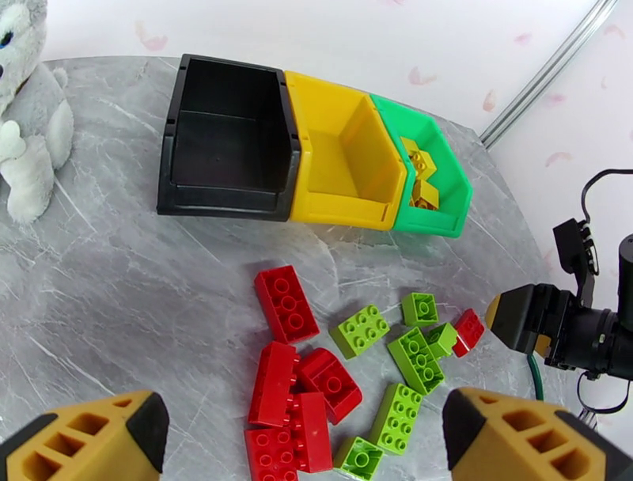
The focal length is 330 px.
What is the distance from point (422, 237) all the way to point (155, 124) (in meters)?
0.360

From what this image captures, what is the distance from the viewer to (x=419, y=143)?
463 mm

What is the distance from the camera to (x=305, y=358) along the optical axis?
266mm

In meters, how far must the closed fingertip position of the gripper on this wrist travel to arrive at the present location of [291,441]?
0.158

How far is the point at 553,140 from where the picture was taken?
0.572 metres

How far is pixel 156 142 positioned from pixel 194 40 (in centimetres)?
20.6

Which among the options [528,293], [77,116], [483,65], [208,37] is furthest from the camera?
[483,65]

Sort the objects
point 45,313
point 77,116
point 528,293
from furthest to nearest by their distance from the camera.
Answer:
point 77,116, point 528,293, point 45,313

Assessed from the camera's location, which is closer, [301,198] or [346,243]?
[301,198]

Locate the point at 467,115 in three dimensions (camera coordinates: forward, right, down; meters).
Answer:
(0.670, 0.379, -0.311)

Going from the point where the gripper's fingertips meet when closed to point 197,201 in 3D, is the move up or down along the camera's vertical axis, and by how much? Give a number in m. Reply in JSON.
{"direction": "up", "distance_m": 0.087}

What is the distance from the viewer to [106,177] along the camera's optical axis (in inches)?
10.96

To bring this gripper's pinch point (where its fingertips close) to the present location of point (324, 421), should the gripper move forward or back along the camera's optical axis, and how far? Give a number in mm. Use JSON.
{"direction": "forward", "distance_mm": 132}

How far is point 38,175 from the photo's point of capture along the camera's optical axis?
0.205 meters

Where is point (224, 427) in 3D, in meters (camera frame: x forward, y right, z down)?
(0.220, -0.063, 0.136)

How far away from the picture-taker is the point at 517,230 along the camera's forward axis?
0.566 metres

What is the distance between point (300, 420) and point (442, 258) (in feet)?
0.956

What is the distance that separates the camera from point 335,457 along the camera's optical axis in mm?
233

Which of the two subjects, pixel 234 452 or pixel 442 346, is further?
pixel 442 346

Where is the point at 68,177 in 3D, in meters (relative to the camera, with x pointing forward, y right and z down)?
(0.259, -0.238, -0.070)

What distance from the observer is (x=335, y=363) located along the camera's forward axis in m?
0.260

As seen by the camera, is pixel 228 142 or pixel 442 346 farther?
pixel 228 142

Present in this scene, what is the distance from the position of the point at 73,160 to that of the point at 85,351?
0.649 feet

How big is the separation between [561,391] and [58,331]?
704mm

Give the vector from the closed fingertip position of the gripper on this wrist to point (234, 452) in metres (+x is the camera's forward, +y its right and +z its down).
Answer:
(0.122, -0.057, 0.107)

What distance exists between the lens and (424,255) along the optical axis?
0.402 m

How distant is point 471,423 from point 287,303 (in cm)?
21.3
